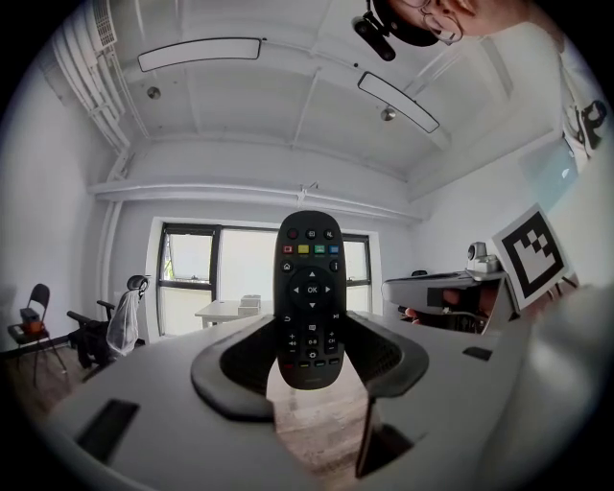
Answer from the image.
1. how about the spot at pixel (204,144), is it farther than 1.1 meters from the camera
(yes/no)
yes
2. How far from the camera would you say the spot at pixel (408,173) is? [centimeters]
268.5 centimeters
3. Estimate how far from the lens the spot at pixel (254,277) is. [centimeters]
199.1 centimeters
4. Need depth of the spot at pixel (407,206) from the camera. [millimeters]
2639 millimeters
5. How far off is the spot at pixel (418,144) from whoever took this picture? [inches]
76.9 inches
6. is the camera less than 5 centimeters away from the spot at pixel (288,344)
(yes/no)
no
